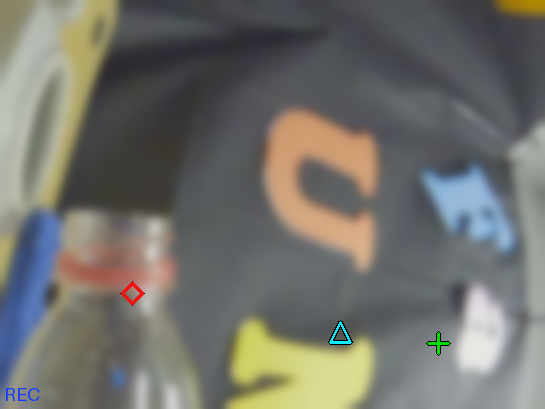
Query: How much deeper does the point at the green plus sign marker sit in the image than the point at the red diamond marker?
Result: 0.853 metres.
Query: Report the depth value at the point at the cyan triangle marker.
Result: 0.808 metres.
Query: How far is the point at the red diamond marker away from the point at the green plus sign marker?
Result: 1.032 metres.
